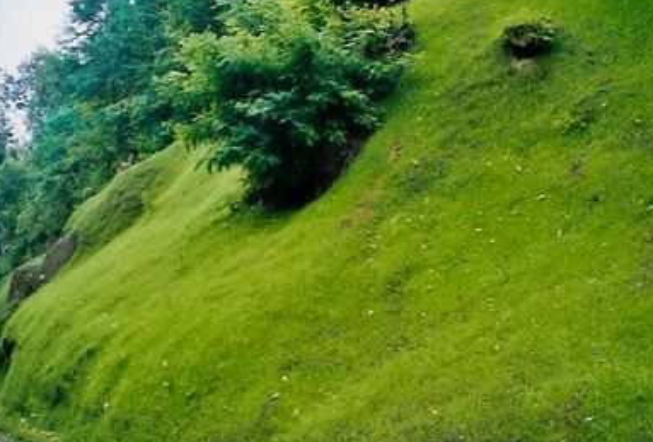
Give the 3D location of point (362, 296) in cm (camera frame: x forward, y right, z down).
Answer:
(914, 45, 94)

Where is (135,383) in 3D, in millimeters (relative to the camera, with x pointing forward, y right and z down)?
(10332, -2676, 2274)

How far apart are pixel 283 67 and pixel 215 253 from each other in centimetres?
340

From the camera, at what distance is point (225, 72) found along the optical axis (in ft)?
39.9

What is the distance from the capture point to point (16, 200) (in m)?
36.9

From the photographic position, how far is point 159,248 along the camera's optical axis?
1532 cm

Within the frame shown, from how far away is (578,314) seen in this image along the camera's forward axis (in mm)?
6798

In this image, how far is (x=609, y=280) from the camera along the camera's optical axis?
7.02 m

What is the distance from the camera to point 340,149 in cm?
1245

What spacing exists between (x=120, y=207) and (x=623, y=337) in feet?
58.3

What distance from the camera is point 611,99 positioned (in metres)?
9.67

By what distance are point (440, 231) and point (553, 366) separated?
3425mm

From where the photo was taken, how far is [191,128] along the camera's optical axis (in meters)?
12.7

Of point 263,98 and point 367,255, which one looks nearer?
point 367,255

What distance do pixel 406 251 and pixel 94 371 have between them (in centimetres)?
567

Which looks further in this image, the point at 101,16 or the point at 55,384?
the point at 101,16

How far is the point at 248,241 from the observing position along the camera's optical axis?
1239 centimetres

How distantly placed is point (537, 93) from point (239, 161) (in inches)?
188

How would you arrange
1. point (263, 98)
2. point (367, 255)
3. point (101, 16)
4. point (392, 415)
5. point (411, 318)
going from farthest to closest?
point (101, 16)
point (263, 98)
point (367, 255)
point (411, 318)
point (392, 415)

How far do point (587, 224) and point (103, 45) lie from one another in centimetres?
2790

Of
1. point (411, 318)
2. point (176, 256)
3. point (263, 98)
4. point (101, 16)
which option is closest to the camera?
point (411, 318)

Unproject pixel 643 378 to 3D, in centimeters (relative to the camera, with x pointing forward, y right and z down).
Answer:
(564, 247, 122)

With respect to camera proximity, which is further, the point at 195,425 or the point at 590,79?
the point at 590,79
